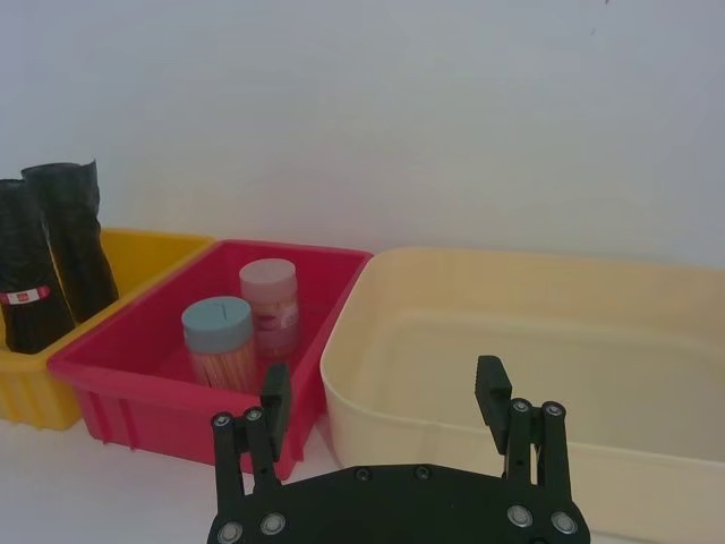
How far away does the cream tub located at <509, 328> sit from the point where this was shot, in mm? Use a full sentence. From the lens, the cream tub located at <509, 328> is about 473 millimetres away.
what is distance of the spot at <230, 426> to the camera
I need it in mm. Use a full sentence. The spot at <230, 426> has a depth from the camera of 139 millimetres.
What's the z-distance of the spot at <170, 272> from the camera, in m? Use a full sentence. The camera sees the spot at <170, 272> at a depth of 0.43 metres.
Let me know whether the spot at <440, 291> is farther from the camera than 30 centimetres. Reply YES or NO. YES
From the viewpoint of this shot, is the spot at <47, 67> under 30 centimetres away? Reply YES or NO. NO
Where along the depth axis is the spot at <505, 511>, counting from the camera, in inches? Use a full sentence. The spot at <505, 511> lies at roughly 4 inches from the camera.
